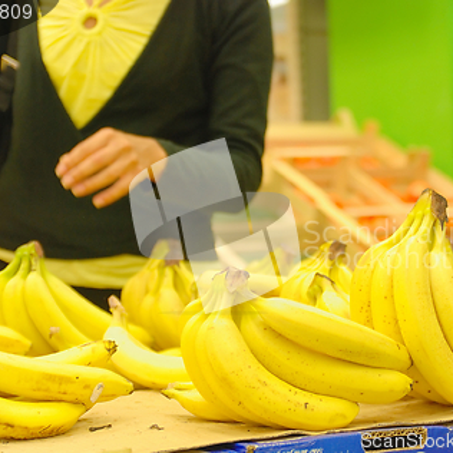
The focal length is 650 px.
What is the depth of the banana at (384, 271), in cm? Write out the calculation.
Opposite edges: (419, 215), (399, 343)
Physical size ~ 16.9 cm
Size in the image = sqrt((419 - 399)**2 + (343 - 215)**2) = 130 px
Distance = focal length * physical size / size in the image = 650 * 16.9 / 130 = 84.5 cm
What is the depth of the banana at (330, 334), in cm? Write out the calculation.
Opposite edges: (249, 303), (411, 362)
Physical size ~ 20.7 cm
Size in the image = sqrt((411 - 249)**2 + (362 - 303)**2) = 172 px
Distance = focal length * physical size / size in the image = 650 * 20.7 / 172 = 78.2 cm
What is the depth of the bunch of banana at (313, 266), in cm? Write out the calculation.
Opposite edges: (283, 283), (350, 283)
Physical size ~ 11.3 cm
Size in the image = 350 - 283 = 67 px
Distance = focal length * physical size / size in the image = 650 * 11.3 / 67 = 109.6 cm
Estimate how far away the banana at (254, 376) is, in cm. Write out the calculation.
Opposite edges: (201, 325), (340, 427)
Physical size ~ 20.0 cm
Size in the image = sqrt((340 - 201)**2 + (427 - 325)**2) = 172 px
Distance = focal length * physical size / size in the image = 650 * 20.0 / 172 = 75.6 cm
